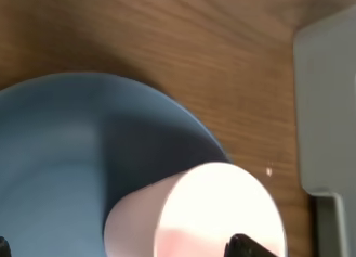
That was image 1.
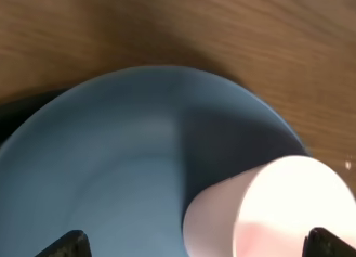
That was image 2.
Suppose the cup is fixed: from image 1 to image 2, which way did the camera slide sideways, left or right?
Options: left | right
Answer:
left
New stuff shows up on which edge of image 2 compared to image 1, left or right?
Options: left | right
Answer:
left
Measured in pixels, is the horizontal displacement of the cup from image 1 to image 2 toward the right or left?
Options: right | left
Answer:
right
